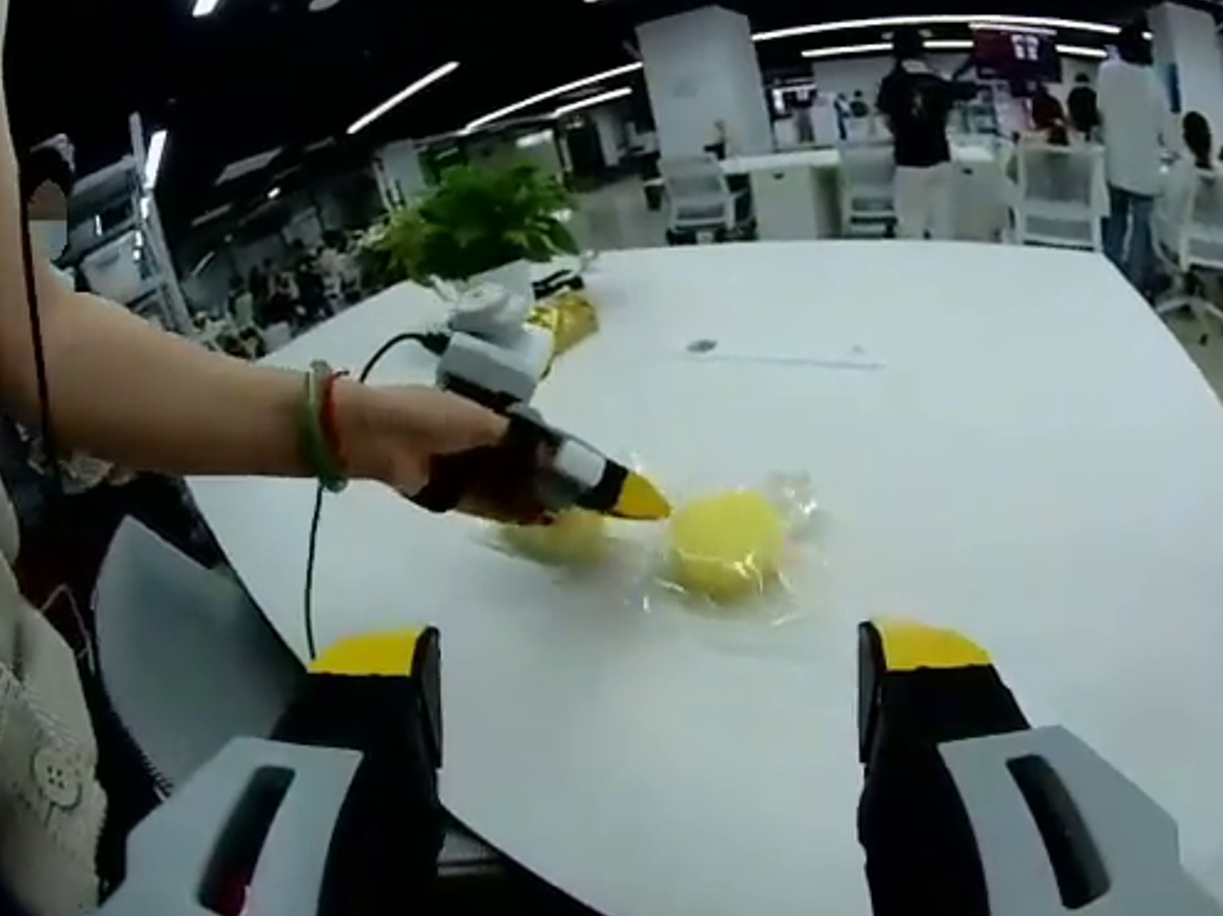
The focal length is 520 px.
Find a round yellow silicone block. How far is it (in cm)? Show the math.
Pixel: (724, 540)
Opposite edges: (669, 545), (781, 545)
Apparent span = 781 − 669 = 112 px
Physical span ≈ 7.6 cm
Distance = focal length × physical span / apparent span = 520 × 7.6 / 112 = 35.3 cm
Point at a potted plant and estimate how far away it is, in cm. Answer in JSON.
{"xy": [486, 224], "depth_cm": 86.6}
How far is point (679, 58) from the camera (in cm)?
470.5
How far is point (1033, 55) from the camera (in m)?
2.010
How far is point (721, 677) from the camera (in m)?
0.286
